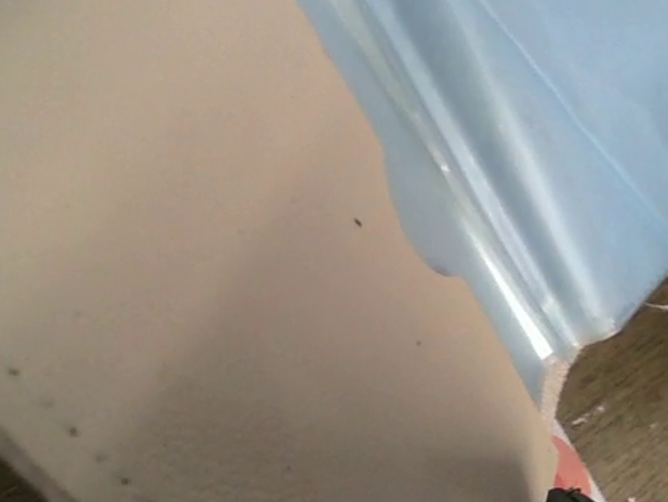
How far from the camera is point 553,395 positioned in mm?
125

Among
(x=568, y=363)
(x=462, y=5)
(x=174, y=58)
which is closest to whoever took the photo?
(x=174, y=58)

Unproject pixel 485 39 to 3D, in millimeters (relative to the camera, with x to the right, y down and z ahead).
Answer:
(26, -36, 108)

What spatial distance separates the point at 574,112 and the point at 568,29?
0.015m

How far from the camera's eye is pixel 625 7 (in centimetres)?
11.9

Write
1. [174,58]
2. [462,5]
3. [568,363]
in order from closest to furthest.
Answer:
[174,58]
[462,5]
[568,363]

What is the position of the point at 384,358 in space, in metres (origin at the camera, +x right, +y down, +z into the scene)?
(0.008, 0.016, 0.094)

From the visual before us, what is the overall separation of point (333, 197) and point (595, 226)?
0.059 meters

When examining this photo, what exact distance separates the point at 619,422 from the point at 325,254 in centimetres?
8.6

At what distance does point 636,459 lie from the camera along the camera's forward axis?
0.457 feet

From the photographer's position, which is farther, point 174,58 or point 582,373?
point 582,373

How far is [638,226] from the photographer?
129mm

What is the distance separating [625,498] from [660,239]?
6.1 centimetres

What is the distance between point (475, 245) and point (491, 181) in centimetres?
1.2

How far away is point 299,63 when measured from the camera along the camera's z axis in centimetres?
9.4

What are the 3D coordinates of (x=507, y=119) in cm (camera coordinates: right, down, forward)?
(3.1, -2.3, 11.2)

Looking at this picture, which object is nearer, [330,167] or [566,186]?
[330,167]

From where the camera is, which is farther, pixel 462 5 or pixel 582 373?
pixel 582 373

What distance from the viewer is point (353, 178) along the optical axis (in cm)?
9.8

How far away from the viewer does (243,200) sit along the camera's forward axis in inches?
3.42

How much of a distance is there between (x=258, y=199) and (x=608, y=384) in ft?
0.295

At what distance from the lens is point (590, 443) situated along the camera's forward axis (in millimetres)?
132

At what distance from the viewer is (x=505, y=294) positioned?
0.383 feet
